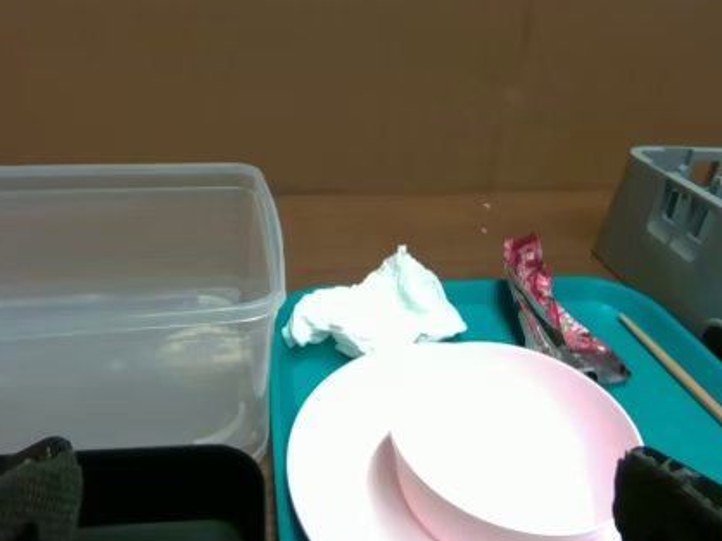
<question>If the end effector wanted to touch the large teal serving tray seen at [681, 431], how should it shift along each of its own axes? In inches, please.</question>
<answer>7.9 in right, 6.4 in down, 7.5 in forward</answer>
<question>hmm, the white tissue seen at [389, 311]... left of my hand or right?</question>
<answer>Right</answer>
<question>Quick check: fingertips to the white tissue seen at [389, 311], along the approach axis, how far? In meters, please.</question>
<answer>0.269 m</answer>
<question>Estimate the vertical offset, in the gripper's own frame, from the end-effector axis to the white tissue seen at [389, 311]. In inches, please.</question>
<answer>4.9 in down</answer>
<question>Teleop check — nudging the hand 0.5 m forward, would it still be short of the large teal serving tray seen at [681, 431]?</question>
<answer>No</answer>
